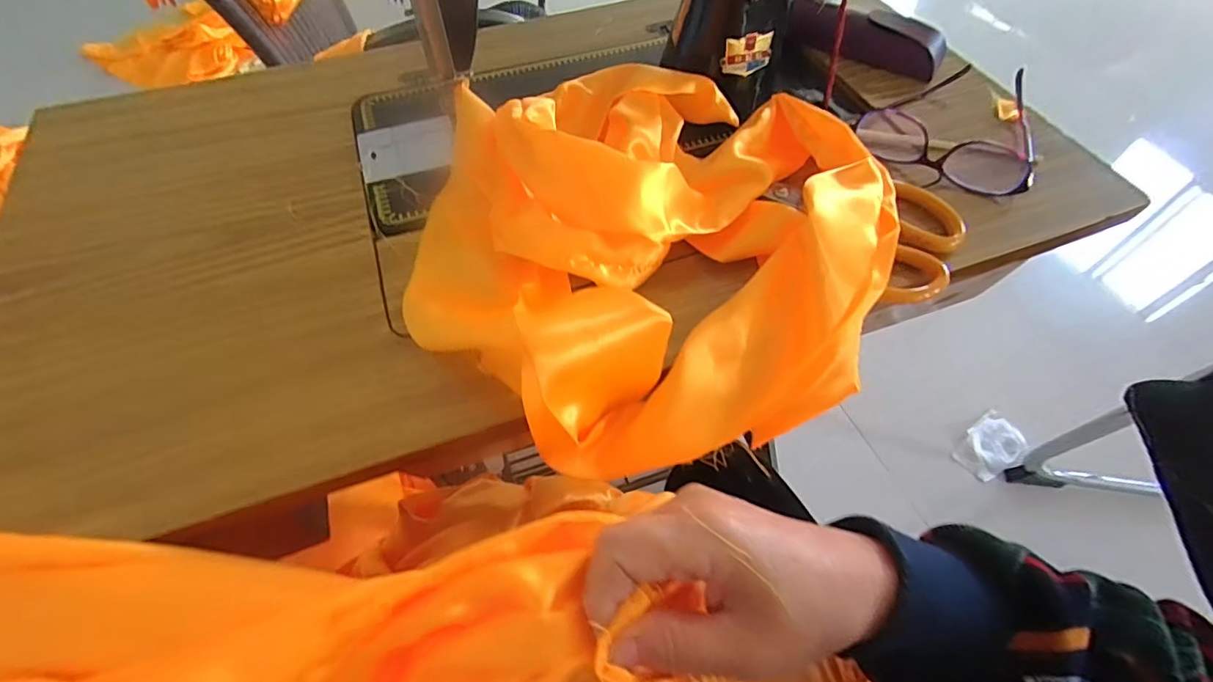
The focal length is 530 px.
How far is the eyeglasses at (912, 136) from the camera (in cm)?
43.0
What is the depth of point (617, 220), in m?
0.31
